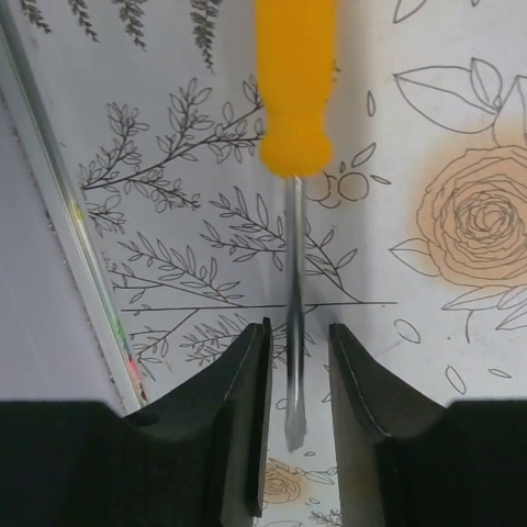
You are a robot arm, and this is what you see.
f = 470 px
Tell me the gap between the fingertips and the yellow-handled screwdriver near (293, 22). Roughly is fine.
Answer:
About 9 centimetres.
